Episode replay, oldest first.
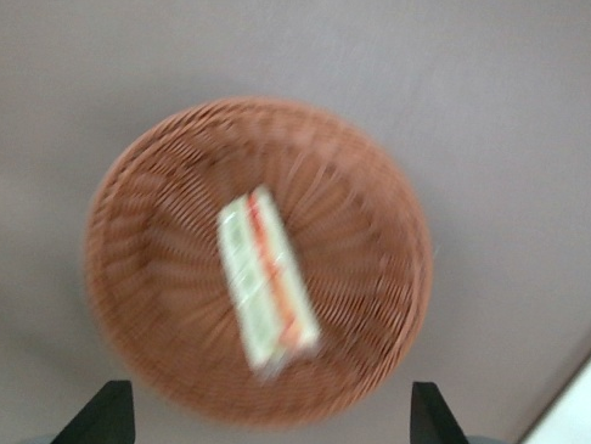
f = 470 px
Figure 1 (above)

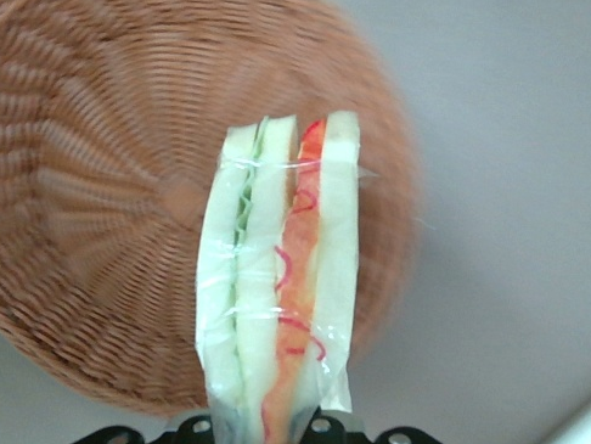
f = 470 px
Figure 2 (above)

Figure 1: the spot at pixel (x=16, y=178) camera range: 0.444 m.
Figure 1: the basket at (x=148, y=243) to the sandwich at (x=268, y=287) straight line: 0.150 m.
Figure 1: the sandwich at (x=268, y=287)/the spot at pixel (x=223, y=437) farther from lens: The spot at pixel (x=223, y=437).
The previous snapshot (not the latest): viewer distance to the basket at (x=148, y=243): 0.440 m.
